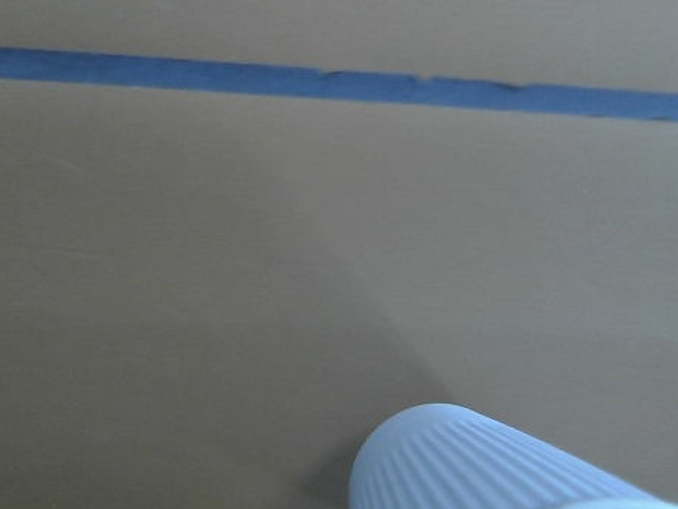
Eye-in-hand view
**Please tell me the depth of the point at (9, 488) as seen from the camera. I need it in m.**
The point at (9, 488) sits about 0.228 meters away.

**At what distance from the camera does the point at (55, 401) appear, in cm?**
The camera is 22.8 centimeters from the point at (55, 401).

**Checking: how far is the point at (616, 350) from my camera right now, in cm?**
It's 25.3 centimeters away.

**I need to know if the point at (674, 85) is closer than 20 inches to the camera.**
Yep

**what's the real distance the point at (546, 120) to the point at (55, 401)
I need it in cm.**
It's about 19.4 centimeters.

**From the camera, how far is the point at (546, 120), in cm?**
24.5 centimeters, roughly.

